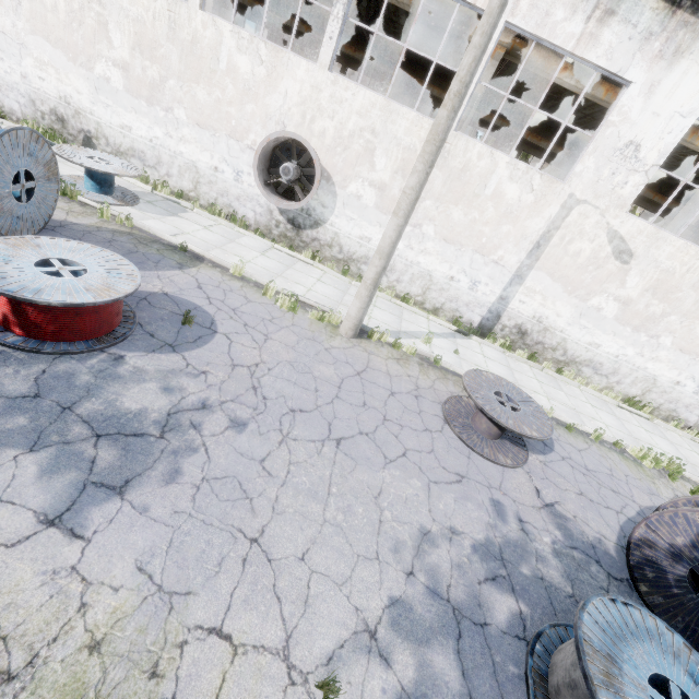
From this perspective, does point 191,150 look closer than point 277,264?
No

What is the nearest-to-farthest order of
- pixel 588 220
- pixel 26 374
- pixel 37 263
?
pixel 26 374 → pixel 37 263 → pixel 588 220

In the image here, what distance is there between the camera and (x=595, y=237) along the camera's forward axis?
36.0 feet

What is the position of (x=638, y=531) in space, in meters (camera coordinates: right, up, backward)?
(4.59, -2.89, -5.56)

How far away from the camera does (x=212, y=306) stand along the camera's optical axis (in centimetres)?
771

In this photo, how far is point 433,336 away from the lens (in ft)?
34.2

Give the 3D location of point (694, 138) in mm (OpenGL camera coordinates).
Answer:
(11523, 7067, -11688)

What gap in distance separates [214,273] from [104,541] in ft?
22.4

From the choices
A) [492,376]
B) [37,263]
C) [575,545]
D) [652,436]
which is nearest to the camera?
[37,263]

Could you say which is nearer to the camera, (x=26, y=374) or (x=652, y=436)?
(x=26, y=374)

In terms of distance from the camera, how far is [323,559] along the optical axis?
415 centimetres

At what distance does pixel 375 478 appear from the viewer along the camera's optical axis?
548 cm

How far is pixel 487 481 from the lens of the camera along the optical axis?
647 centimetres

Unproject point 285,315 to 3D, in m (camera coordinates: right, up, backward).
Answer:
(-1.58, 0.85, -8.66)

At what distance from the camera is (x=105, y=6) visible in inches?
414

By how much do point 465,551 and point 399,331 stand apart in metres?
6.50

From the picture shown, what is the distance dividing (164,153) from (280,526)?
43.2 ft

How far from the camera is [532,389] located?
35.6ft

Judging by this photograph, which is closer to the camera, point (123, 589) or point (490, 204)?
point (123, 589)

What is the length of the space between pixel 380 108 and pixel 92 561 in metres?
12.1

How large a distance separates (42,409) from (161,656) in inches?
126

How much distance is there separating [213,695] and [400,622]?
1.99 m

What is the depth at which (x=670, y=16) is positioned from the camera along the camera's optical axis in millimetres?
8562
